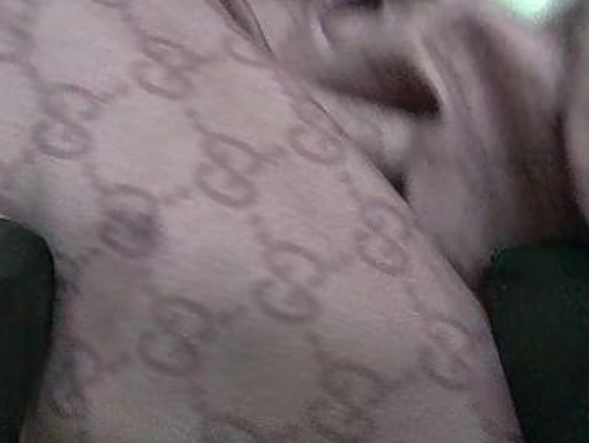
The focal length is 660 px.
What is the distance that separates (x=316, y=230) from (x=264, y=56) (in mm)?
31

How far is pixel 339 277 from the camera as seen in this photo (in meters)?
0.086

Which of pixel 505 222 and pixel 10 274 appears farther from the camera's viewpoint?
pixel 505 222

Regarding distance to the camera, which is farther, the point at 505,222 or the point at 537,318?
the point at 505,222

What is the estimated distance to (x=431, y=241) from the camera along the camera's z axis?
96mm

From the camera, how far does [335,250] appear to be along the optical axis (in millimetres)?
88

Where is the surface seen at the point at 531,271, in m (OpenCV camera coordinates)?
(0.027, 0.006, 0.080)

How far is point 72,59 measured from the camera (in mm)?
91

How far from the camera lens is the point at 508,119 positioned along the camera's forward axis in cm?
9.1

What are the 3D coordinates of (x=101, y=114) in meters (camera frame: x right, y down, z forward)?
(-0.027, -0.015, 0.089)

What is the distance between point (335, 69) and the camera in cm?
10.4

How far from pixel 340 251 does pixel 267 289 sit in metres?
0.011

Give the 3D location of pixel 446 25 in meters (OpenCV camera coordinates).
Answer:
(0.021, -0.027, 0.094)

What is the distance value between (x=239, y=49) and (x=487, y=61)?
3.5cm

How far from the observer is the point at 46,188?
0.285ft

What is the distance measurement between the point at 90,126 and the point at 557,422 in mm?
69

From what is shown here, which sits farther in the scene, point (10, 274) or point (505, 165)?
point (505, 165)

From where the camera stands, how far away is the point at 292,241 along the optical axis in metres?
0.087

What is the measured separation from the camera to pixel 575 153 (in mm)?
85

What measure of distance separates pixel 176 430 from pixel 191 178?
34 mm
